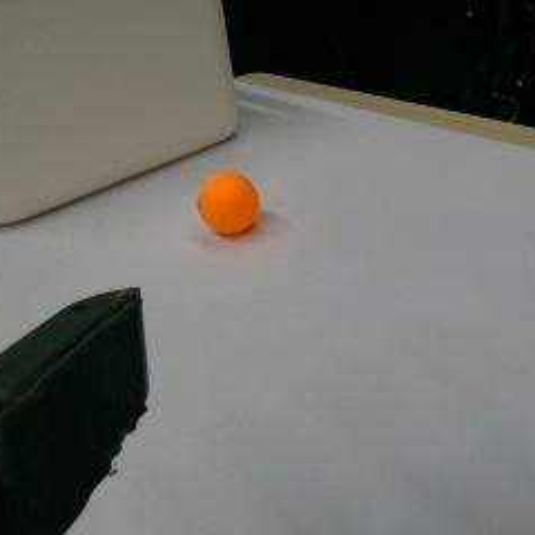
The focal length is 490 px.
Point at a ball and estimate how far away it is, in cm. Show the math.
Location: (228, 203)
Endpoints: (229, 172), (229, 235)
Size in the image = 235 − 172 = 63 px
True size ≈ 4.0 cm
Depth = focal length × true size / size in the image = 490 × 4.0 / 63 = 31.1 cm
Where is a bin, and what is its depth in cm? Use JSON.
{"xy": [50, 101], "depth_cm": 34.0}
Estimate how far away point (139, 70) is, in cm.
37.5
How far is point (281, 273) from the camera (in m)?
0.285
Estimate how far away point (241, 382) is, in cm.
22.1
